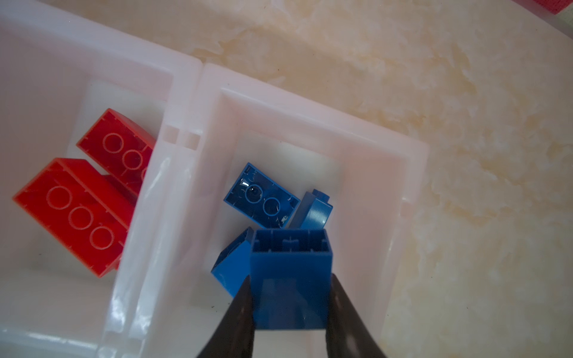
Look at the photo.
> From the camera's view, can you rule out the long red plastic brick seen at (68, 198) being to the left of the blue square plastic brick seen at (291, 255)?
no
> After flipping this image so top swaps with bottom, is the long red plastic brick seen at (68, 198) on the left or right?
left
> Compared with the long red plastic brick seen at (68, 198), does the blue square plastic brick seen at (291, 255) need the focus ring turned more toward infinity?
no
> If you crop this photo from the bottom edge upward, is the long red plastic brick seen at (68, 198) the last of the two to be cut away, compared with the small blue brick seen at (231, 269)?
yes
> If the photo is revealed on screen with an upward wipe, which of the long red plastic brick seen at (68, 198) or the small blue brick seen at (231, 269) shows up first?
the small blue brick
